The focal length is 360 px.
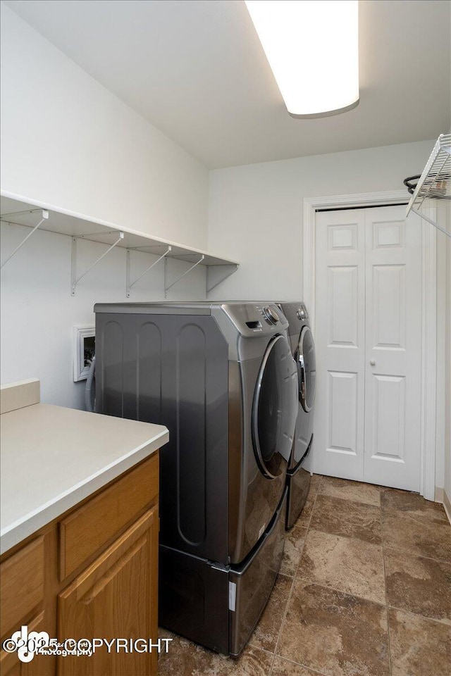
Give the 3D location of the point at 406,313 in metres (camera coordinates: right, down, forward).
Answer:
(1.28, -0.17, 2.56)

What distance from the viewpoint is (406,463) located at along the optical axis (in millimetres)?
2604

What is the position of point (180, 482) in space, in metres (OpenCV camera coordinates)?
(-0.17, 0.55, 1.38)

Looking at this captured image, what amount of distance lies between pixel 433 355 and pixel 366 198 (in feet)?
3.87

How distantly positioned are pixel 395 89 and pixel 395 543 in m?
2.41

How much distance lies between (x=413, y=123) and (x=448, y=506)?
7.76ft

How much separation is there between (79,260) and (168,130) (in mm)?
1121

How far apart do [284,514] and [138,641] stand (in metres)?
1.02

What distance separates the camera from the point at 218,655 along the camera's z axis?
136cm

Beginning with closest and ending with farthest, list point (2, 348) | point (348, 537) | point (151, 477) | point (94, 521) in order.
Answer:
point (94, 521), point (151, 477), point (2, 348), point (348, 537)

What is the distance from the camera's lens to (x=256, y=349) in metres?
1.31

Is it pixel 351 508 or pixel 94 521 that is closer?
pixel 94 521

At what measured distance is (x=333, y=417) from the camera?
2773mm

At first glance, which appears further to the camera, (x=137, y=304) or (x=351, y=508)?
(x=351, y=508)

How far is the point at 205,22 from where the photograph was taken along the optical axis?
1.42 metres

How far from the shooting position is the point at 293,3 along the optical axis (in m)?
1.11

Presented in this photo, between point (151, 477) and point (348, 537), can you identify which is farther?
point (348, 537)

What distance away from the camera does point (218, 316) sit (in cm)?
126

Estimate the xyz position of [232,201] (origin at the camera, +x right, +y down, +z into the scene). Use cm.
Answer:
(5, -109, 292)

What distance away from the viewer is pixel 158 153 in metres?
2.28

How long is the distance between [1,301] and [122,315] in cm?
45

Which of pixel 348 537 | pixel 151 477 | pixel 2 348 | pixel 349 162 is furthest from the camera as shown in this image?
pixel 349 162

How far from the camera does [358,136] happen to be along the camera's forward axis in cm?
236
